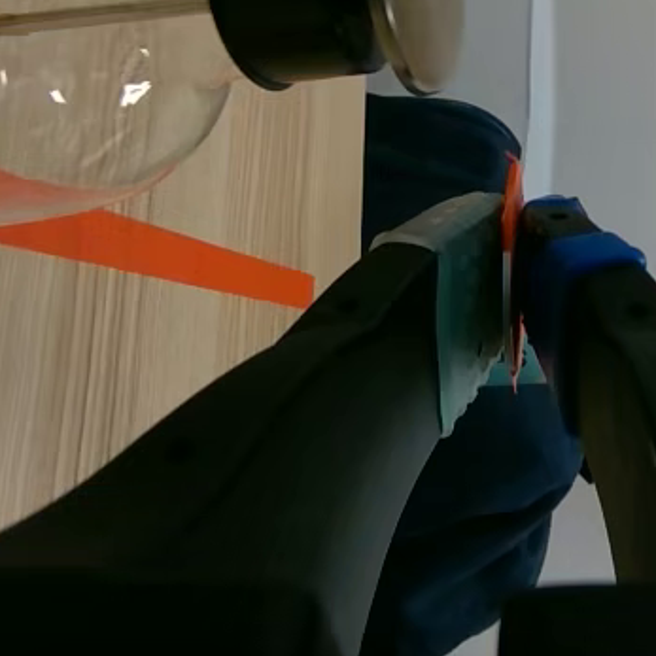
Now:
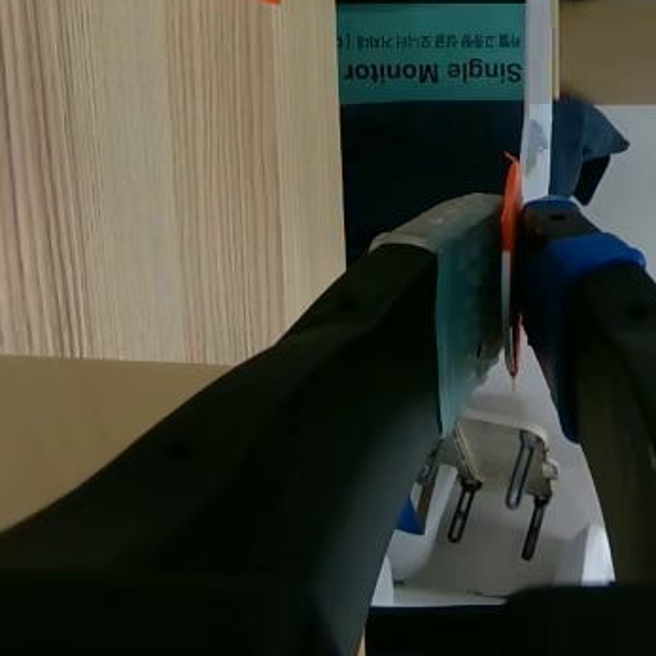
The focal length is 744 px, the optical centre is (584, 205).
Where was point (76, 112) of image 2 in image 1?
[136, 421]
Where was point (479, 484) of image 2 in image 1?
out of view
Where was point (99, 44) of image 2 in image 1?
[163, 360]
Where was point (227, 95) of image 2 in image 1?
hidden
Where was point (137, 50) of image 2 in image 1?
[191, 362]
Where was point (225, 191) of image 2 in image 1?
hidden
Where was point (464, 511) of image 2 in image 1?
out of view
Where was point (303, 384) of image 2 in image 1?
on the gripper
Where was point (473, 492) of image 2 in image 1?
out of view
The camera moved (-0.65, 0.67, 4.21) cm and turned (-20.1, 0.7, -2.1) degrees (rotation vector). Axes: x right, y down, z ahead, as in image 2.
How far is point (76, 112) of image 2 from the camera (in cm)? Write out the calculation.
Match in image 1: (136, 421)
Lens distortion: too large to triangulate
Estimated depth ≈ 23.1 cm
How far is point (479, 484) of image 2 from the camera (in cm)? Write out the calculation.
Match in image 1: out of view, so can't triangulate
Estimated depth ≈ 228.2 cm
